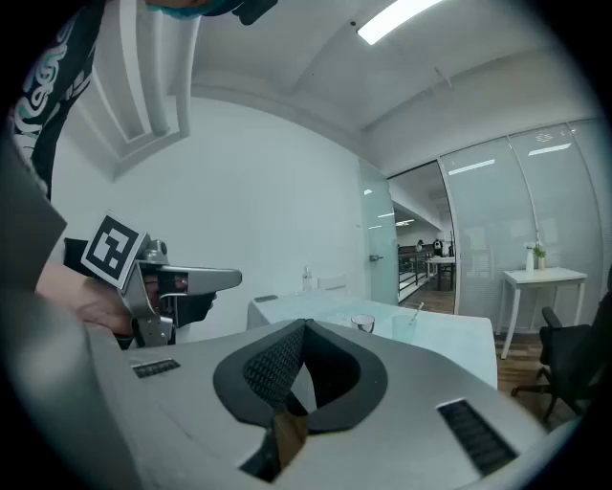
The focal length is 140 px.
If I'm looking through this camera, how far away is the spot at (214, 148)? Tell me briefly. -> It's about 35.0in away.
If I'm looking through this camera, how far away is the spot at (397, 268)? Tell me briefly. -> It's about 77.4in away.
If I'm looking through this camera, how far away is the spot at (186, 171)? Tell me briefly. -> It's about 30.8in away.
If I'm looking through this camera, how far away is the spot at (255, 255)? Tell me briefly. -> It's about 39.8in away.
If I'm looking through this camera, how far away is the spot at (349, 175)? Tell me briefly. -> It's about 66.2in away.
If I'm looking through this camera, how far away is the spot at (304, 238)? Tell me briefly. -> It's about 48.9in away.
